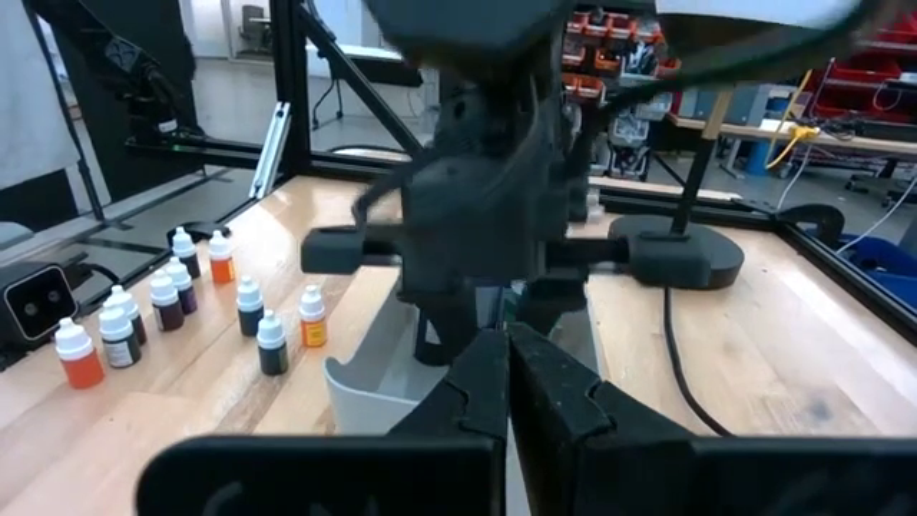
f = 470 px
> What's the physical length of the orange-bodied bottle @ column 78, row 353? Give it in millimeters. Roughly is fine.
Approximately 49 millimetres.
